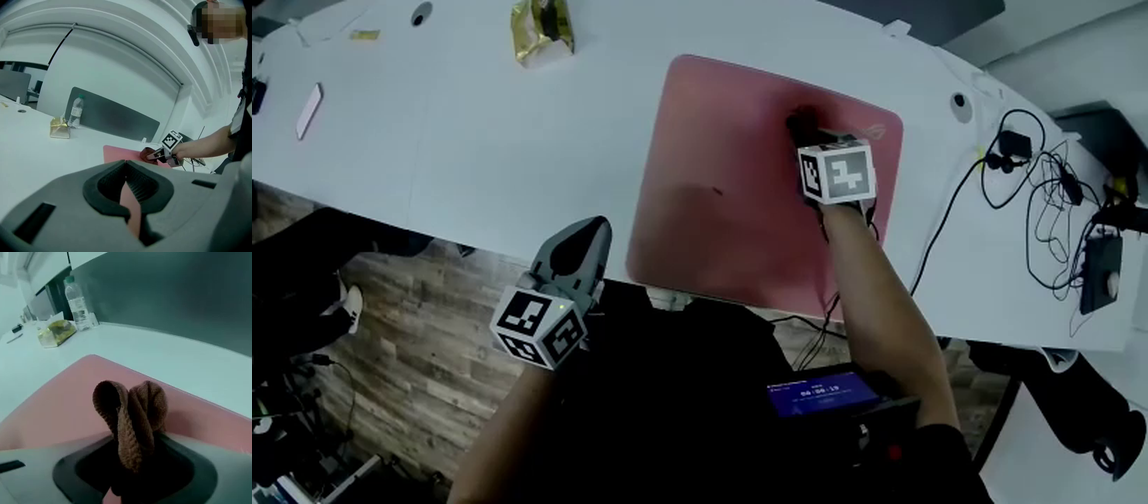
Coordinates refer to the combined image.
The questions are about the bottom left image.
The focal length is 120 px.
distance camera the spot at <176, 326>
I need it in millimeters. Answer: 276 millimeters.
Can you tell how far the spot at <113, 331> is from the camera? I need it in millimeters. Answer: 392 millimeters.
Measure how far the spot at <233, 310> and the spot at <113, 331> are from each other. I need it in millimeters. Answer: 353 millimeters.
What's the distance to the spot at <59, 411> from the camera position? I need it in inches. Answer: 7.4 inches.
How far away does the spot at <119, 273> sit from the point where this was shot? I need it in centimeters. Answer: 26.4 centimeters.
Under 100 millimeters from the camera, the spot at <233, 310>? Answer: No.
